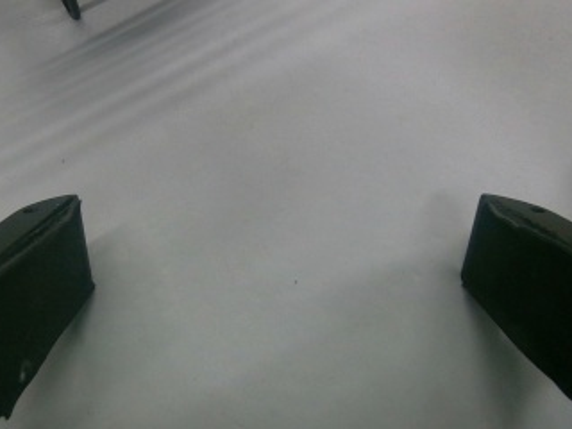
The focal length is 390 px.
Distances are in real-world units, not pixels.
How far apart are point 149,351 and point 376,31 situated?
0.12m

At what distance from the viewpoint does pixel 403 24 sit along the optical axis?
13.8 cm

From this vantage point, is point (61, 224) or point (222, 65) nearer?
point (61, 224)

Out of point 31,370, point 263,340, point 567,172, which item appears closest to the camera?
point 31,370

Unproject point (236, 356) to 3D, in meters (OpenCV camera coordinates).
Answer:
(-0.012, 0.034, 0.092)

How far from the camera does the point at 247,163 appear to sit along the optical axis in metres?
0.11

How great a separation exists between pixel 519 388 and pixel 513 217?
0.05m

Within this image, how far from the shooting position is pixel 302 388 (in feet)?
0.30

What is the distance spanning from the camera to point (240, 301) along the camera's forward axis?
0.10 meters

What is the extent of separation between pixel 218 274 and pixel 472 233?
5.9 centimetres

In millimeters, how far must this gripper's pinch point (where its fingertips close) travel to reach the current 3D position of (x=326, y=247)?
14

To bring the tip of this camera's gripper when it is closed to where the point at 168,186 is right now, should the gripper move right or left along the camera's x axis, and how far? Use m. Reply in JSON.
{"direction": "left", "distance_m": 0.033}

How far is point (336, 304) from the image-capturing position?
9.9 cm

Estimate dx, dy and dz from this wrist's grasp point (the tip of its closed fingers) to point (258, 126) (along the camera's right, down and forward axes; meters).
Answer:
(-0.009, -0.029, 0.005)

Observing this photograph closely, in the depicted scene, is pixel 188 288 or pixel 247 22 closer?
pixel 188 288

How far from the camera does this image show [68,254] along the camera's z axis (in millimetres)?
75

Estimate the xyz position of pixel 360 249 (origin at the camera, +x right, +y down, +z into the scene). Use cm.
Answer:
(1.9, 0.9, 10.5)

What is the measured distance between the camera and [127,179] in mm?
107

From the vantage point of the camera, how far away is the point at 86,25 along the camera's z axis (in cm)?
12.7

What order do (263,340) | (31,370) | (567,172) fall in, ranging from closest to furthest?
(31,370)
(263,340)
(567,172)

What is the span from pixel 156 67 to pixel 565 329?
0.12 metres

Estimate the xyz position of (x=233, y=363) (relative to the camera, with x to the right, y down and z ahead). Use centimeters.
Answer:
(-1.3, 3.6, 9.2)

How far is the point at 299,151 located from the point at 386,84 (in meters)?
0.04

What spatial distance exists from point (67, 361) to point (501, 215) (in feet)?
0.33

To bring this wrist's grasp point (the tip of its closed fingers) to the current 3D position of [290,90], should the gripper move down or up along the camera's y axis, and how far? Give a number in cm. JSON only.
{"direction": "up", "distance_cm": 4.1}

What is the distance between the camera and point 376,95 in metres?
0.12
